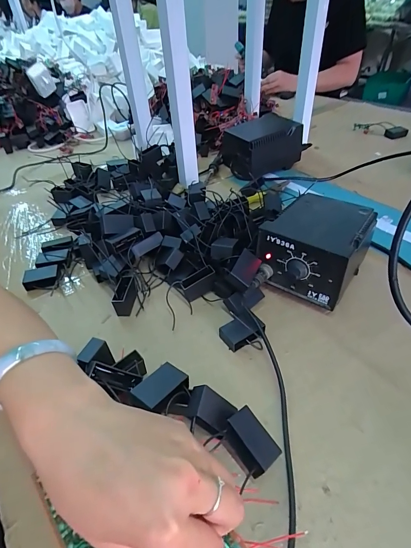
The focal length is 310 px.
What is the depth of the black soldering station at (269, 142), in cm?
70.1
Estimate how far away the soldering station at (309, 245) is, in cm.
42.3
